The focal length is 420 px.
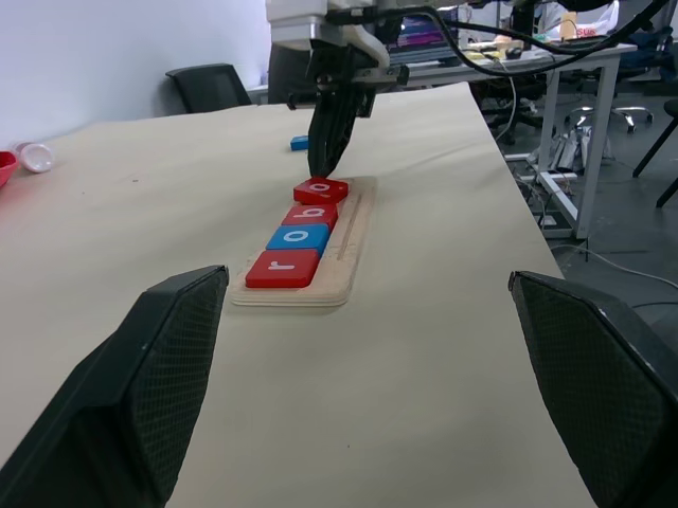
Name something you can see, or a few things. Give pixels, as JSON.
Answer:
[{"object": "blue block", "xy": [300, 141]}]

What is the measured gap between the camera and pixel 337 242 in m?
0.228

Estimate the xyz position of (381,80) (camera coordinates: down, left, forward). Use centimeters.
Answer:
(-13.0, -3.1, 30.3)

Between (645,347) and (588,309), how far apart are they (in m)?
0.011

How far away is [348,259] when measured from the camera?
210mm

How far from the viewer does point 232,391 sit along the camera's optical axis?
11.5 cm

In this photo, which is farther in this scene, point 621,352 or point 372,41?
point 372,41

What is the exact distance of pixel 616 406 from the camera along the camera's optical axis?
6.4 centimetres

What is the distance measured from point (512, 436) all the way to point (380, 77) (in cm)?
27.2

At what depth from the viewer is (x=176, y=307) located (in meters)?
0.069

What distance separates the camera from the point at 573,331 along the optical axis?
74 millimetres

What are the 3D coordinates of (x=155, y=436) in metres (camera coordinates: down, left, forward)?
(0.027, 0.028, 0.062)

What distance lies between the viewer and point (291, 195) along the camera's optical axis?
296mm

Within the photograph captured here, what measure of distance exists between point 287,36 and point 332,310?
0.187 m

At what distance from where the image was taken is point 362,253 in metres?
0.229

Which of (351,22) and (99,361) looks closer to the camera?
(99,361)

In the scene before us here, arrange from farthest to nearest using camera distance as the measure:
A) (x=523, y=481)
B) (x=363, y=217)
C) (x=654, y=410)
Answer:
(x=363, y=217)
(x=523, y=481)
(x=654, y=410)

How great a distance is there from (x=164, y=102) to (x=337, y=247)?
900 mm
